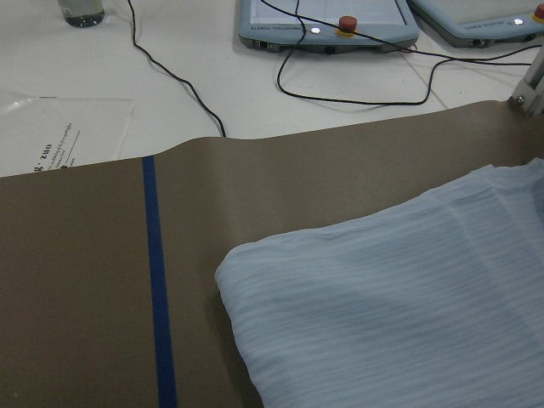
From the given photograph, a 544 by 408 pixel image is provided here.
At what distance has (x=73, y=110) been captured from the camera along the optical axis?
548mm

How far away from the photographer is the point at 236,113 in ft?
1.826

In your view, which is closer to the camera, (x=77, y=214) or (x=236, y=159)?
(x=77, y=214)

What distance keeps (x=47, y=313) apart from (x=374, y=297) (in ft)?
0.709

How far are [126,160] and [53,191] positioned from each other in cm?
6.3

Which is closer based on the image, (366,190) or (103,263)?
(103,263)

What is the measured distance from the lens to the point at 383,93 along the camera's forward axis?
1.955 feet

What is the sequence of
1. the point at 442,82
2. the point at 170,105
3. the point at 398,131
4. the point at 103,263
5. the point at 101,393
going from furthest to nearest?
1. the point at 442,82
2. the point at 170,105
3. the point at 398,131
4. the point at 103,263
5. the point at 101,393

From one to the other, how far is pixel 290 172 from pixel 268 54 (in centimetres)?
38.2

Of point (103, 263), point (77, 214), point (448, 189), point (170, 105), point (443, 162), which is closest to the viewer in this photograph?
point (103, 263)

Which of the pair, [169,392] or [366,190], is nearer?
[169,392]

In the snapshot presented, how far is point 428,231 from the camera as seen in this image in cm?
30.4

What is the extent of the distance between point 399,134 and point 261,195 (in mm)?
151

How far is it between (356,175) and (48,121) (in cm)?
42.7

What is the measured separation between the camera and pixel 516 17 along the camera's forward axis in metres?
0.700

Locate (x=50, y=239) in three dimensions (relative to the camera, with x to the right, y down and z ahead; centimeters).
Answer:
(-16.4, 2.4, 29.1)

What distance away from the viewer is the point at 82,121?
0.534 m

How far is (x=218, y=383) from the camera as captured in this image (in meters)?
0.232

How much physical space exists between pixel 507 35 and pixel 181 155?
0.632 meters

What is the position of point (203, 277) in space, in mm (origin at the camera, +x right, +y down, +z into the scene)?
(-48, 50, 275)

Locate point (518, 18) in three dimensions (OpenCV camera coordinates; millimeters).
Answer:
(435, -333, 695)

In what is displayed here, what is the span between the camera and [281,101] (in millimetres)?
576

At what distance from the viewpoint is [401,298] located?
0.883 ft
